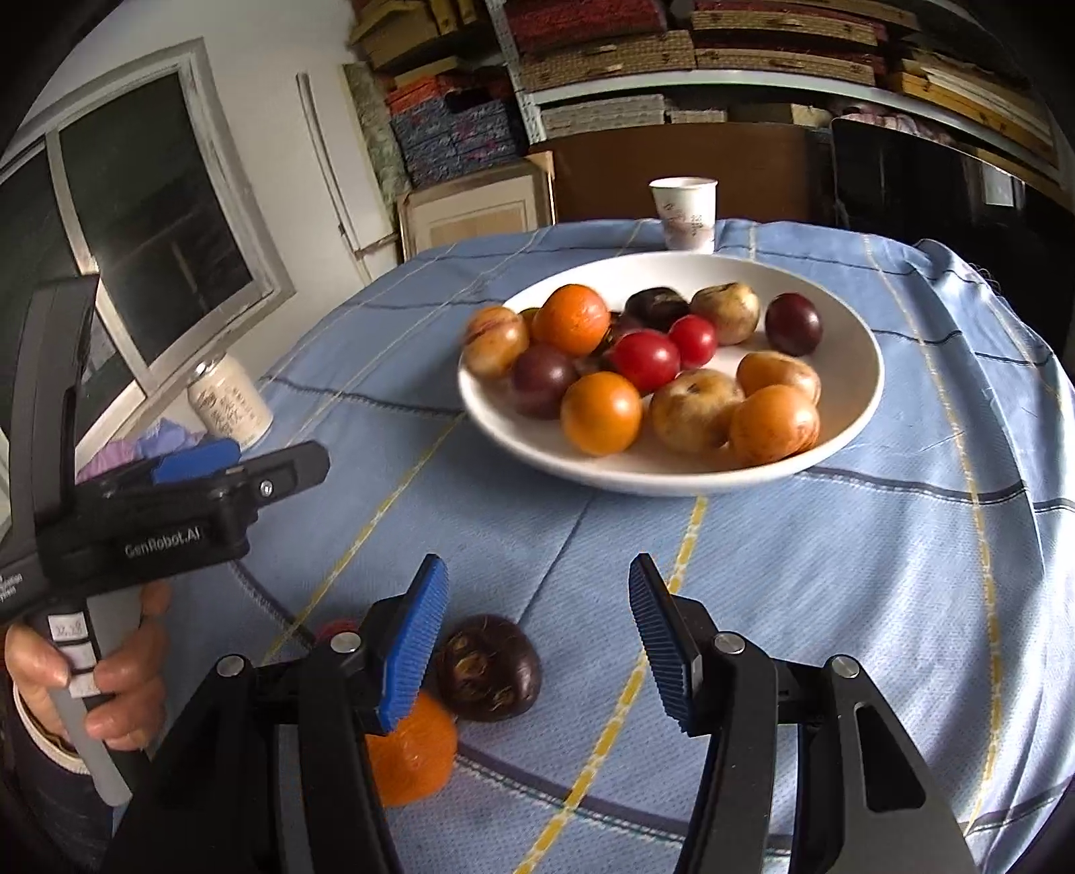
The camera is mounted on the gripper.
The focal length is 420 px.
Ignoring the half of the frame that the dark fruit at <793, 323> is in, which half remains to look at, right or left? Answer: left
Scanning sideways across the image, starting from which edge, right or left, would the white bowl at <848, 365> turn up sooner? Answer: right
